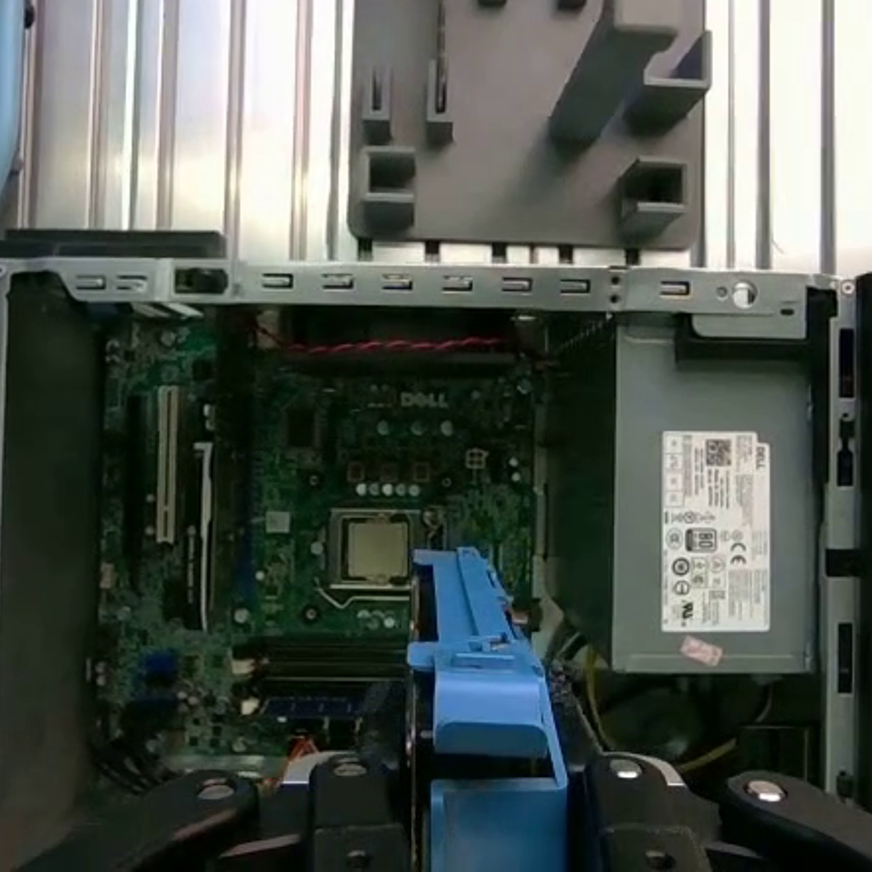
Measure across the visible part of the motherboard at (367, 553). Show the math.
True size ~ 24.2 cm
Endpoints: (102, 542), (533, 560)
Apparent size = sqrt((533 - 102)**2 + (560 - 542)**2) = 431 px
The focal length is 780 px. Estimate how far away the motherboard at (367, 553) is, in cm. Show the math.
Depth = focal length * true size / apparent size = 780 * 24.2 / 431 = 43.8 cm
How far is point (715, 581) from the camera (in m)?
0.302
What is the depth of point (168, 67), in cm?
45.8
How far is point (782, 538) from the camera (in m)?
0.302
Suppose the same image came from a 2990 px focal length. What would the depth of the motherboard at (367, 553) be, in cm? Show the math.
Depth = focal length * true size / apparent size = 2990 * 24.2 / 431 = 167.9 cm
